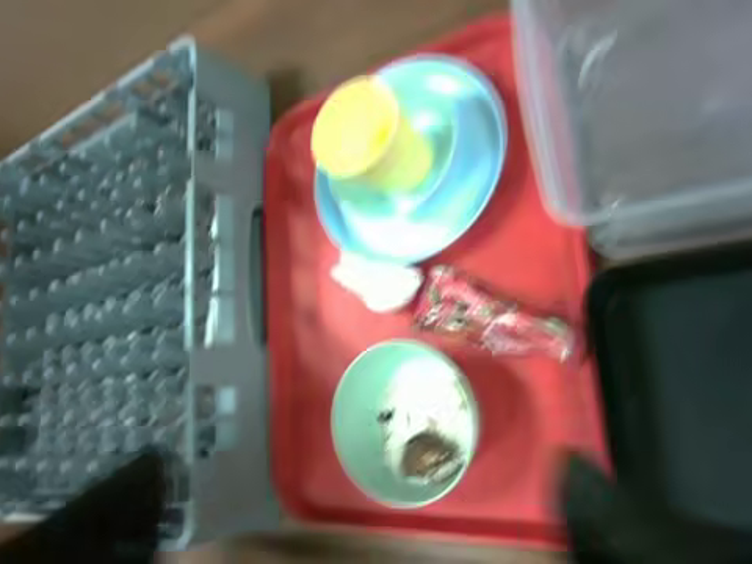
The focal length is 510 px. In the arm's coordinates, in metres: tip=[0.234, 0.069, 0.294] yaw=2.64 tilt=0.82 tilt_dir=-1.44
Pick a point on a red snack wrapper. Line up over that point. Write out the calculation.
Red snack wrapper: at (458, 312)
Going straight down, the gripper lands at: (596, 408)
Offset right in the picture ≈ -0.096 m
Offset up in the picture ≈ 0.072 m
Picture right, in the arm's axes = (cos(yaw), sin(yaw)) = (cos(2.64), sin(2.64)) = (-0.877, 0.481)
Picture up, in the arm's axes = (-sin(yaw), cos(yaw)) = (-0.481, -0.877)
Move = offset right * picture right + offset up * picture up = -0.096 * (-0.877, 0.481) + 0.072 * (-0.481, -0.877) = (0.050, -0.109) m
Target = tip + move = (0.234, 0.069) + (0.050, -0.109) = (0.284, -0.040) m
Distance to move = sqrt(0.050^2 + (-0.109)^2) = 0.120 m
Lined up to begin with (within 0.02 m)? 0.120 >= 0.02, so no
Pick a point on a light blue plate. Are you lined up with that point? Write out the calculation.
Light blue plate: at (403, 232)
Going straight down, the gripper lands at: (596, 408)
Offset right in the picture ≈ -0.146 m
Offset up in the picture ≈ 0.146 m
Picture right, in the arm's axes = (cos(yaw), sin(yaw)) = (cos(2.64), sin(2.64)) = (-0.877, 0.481)
Picture up, in the arm's axes = (-sin(yaw), cos(yaw)) = (-0.481, -0.877)
Move = offset right * picture right + offset up * picture up = -0.146 * (-0.877, 0.481) + 0.146 * (-0.481, -0.877) = (0.058, -0.198) m
Target = tip + move = (0.234, 0.069) + (0.058, -0.198) = (0.292, -0.129) m
Distance to move = sqrt(0.058^2 + (-0.198)^2) = 0.206 m
Lined up (within 0.02 m)? 0.206 >= 0.02, so no
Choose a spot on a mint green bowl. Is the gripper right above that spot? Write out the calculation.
Mint green bowl: at (375, 370)
Going straight down, the gripper lands at: (596, 408)
Offset right in the picture ≈ -0.164 m
Offset up in the picture ≈ 0.026 m
Picture right, in the arm's axes = (cos(yaw), sin(yaw)) = (cos(2.64), sin(2.64)) = (-0.877, 0.481)
Picture up, in the arm's axes = (-sin(yaw), cos(yaw)) = (-0.481, -0.877)
Move = offset right * picture right + offset up * picture up = -0.164 * (-0.877, 0.481) + 0.026 * (-0.481, -0.877) = (0.131, -0.102) m
Target = tip + move = (0.234, 0.069) + (0.131, -0.102) = (0.365, -0.033) m
Distance to move = sqrt(0.131^2 + (-0.102)^2) = 0.166 m
Lined up (within 0.02 m)? 0.166 >= 0.02, so no
